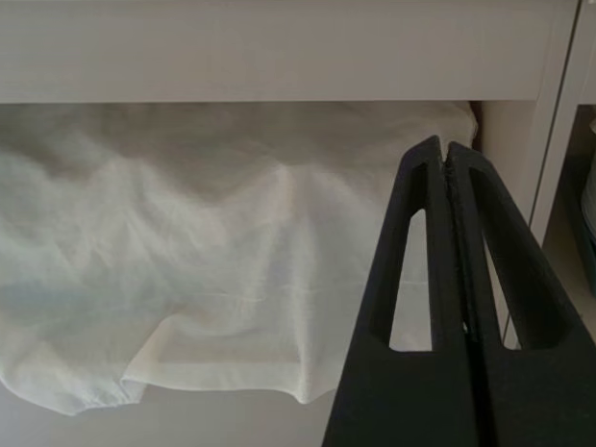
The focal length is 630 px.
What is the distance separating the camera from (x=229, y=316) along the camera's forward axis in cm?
79.1

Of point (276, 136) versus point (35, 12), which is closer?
point (35, 12)

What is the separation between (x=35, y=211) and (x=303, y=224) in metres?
0.32

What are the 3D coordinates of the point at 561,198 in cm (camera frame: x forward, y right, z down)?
(89.6, 39.8, -3.8)

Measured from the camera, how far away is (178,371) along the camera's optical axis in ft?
2.61

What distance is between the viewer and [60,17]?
463mm

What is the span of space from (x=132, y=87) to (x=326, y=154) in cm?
26.6

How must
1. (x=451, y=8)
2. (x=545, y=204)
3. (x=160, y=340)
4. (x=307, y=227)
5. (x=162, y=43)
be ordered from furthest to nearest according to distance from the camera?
1. (x=160, y=340)
2. (x=307, y=227)
3. (x=545, y=204)
4. (x=162, y=43)
5. (x=451, y=8)

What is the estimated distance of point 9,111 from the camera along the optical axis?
2.745 feet

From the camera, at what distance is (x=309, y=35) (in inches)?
17.73

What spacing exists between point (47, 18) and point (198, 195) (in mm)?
297

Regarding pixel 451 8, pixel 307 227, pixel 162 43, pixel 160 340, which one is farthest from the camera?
pixel 160 340

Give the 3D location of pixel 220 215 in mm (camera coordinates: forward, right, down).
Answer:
(735, -85, -11)

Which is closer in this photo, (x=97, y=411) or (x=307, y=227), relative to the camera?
(x=307, y=227)

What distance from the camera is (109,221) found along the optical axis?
0.77 metres

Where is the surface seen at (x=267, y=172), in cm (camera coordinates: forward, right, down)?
(71.5, -3.2, -6.0)

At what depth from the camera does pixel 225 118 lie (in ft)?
2.56

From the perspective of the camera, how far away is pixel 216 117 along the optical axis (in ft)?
2.56

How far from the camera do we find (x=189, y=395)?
0.85 metres

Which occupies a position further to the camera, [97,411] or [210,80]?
[97,411]

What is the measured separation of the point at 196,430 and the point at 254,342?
21.9 cm

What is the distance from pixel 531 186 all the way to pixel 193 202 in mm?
377

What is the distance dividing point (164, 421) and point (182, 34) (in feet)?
2.02
